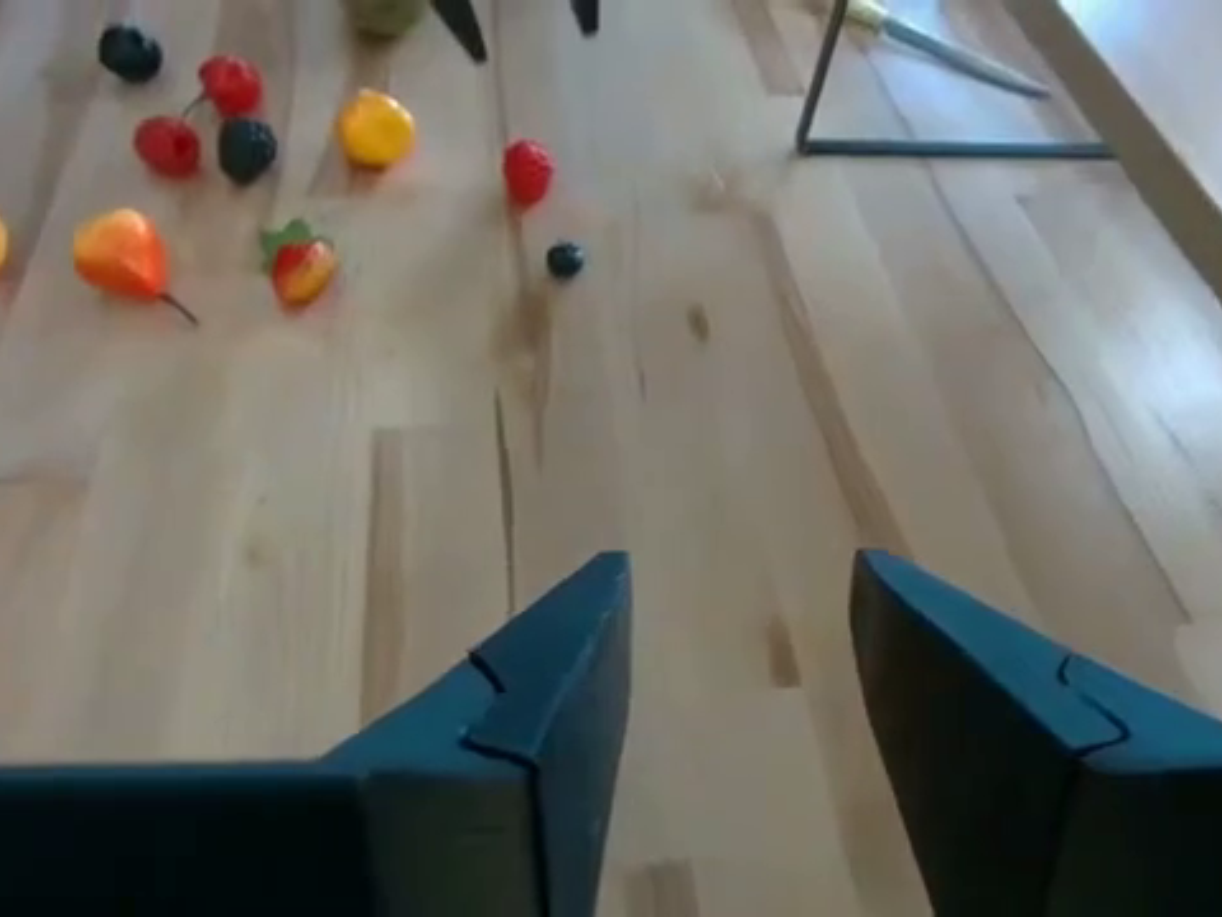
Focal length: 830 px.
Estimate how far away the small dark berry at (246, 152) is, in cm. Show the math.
Actual size ≈ 2.7 cm
Edge pixels: (246, 118), (246, 184)
Size in pixels = 184 − 118 = 66 px
Depth = focal length × actual size / size in pixels = 830 × 2.7 / 66 = 34.0 cm
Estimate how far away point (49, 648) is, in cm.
23.7
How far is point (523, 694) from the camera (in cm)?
6.8
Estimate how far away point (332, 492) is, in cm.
27.6
